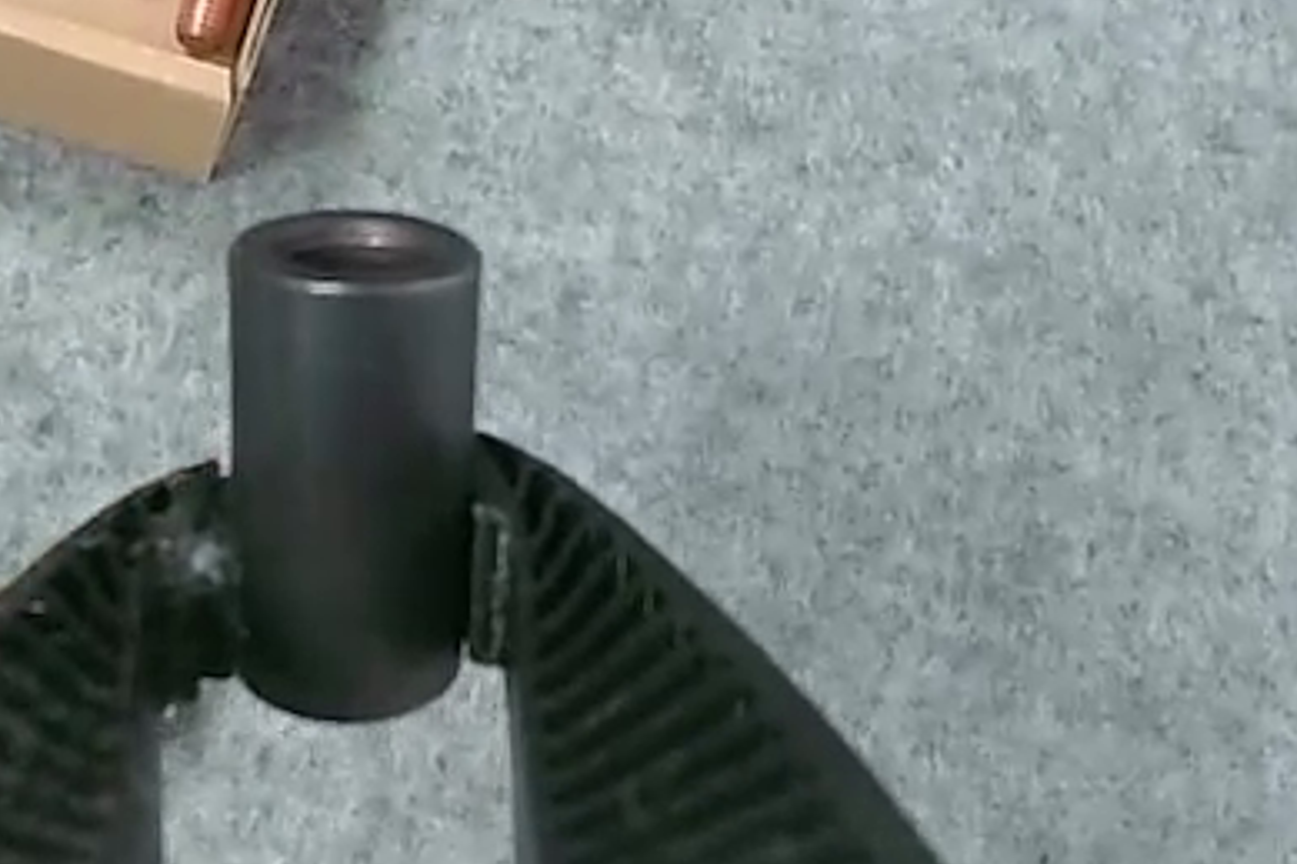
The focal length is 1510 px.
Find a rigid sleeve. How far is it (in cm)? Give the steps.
Position in the image: (355, 455)
Opposite edges: (231, 467), (471, 467)
Apparent size = 471 − 231 = 240 px
Physical size ≈ 1.9 cm
Depth = focal length × physical size ÷ apparent size = 1510 × 1.9 ÷ 240 = 12.0 cm
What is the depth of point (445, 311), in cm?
11.4
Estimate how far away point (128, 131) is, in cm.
25.7
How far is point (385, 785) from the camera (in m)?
0.25
